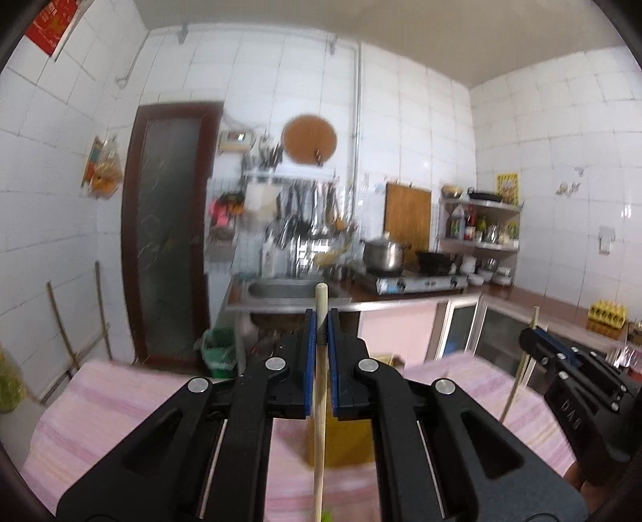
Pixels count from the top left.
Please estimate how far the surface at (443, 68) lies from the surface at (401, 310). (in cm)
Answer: 224.8cm.
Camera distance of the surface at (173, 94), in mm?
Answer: 1215mm.
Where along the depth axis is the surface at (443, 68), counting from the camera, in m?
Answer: 1.656m.
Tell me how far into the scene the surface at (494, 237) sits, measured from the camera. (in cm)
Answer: 159.8cm.
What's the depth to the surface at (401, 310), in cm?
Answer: 125.5cm.
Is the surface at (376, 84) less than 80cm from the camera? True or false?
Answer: False.
